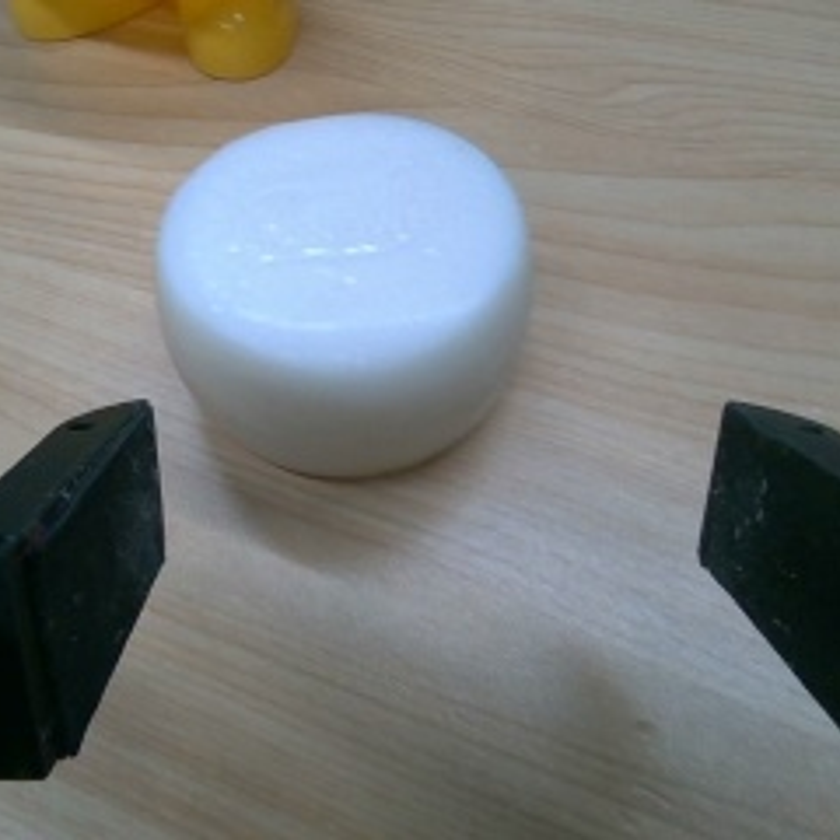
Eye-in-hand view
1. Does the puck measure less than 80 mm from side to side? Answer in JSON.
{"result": true}
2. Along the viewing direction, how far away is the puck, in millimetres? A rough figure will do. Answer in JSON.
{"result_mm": 117}
